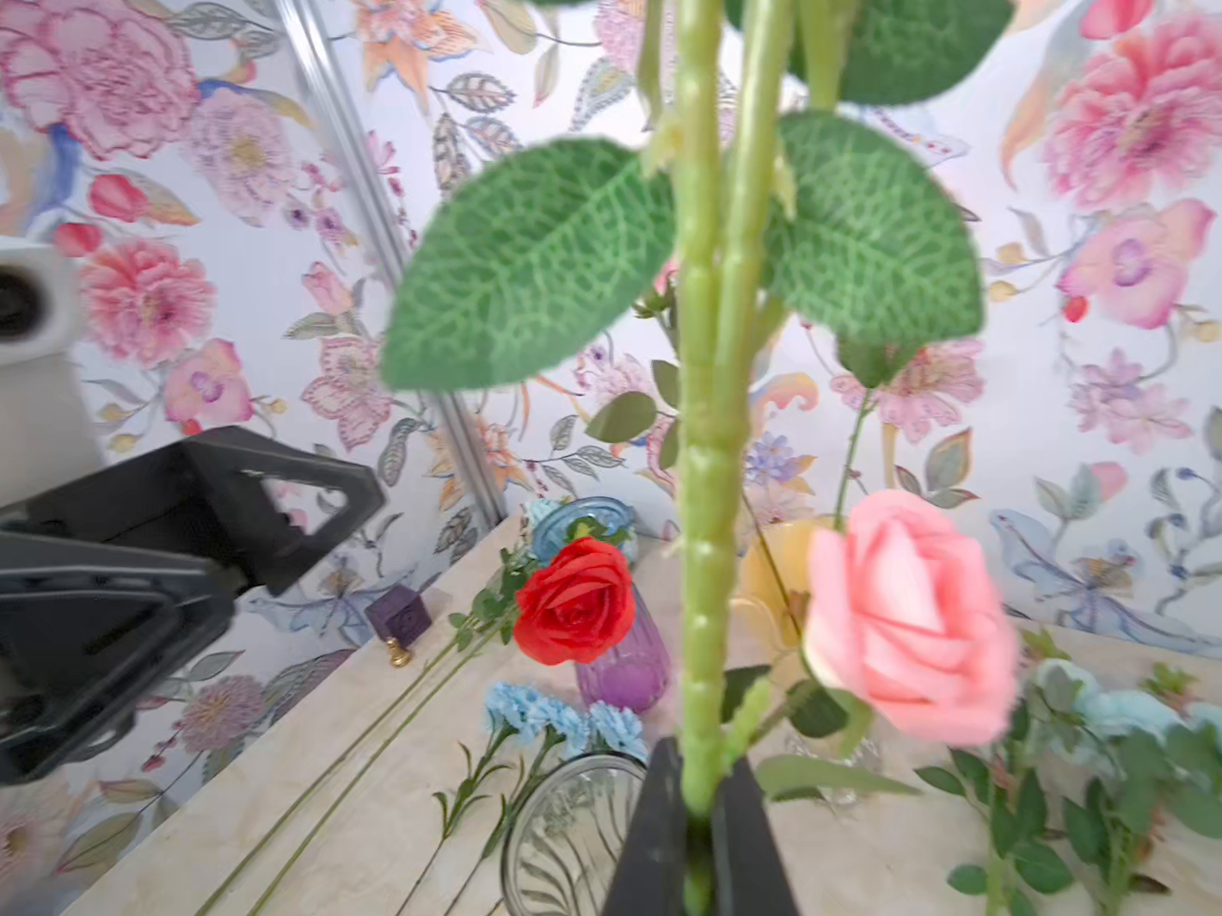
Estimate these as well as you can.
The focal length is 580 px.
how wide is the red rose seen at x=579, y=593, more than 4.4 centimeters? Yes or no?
yes
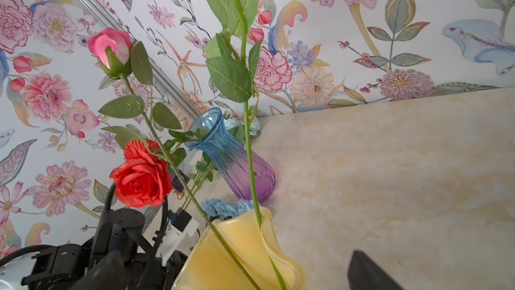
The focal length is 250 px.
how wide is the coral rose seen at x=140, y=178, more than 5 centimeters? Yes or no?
yes
